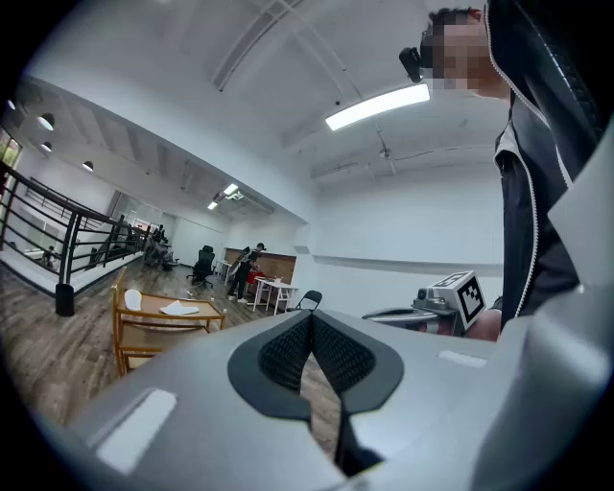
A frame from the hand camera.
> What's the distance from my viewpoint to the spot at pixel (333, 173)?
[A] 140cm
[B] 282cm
[B] 282cm
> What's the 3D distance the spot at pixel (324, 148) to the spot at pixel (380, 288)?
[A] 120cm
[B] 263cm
[B] 263cm
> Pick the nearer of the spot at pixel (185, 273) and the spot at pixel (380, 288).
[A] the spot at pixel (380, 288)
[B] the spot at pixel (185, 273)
[A] the spot at pixel (380, 288)
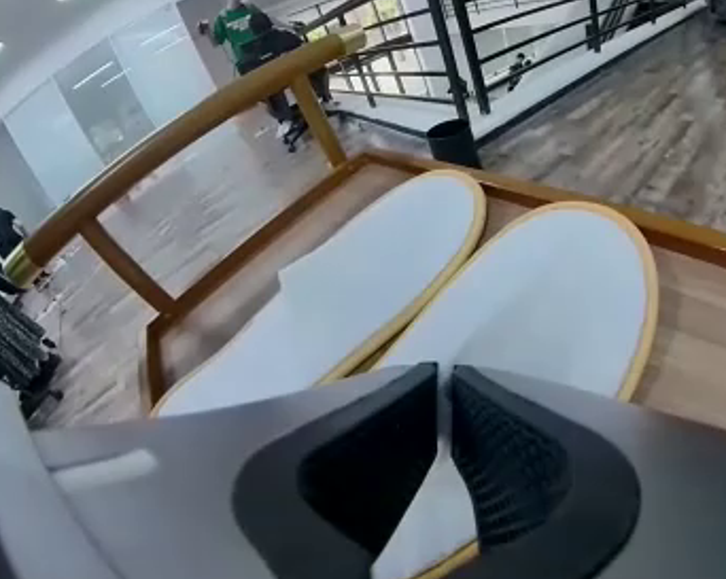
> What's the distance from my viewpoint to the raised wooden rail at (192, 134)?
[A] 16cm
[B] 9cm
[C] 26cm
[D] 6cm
[C] 26cm
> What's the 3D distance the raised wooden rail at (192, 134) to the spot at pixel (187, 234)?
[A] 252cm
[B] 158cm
[A] 252cm
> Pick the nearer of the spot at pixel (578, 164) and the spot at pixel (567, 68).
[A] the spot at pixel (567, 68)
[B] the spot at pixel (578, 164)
[B] the spot at pixel (578, 164)
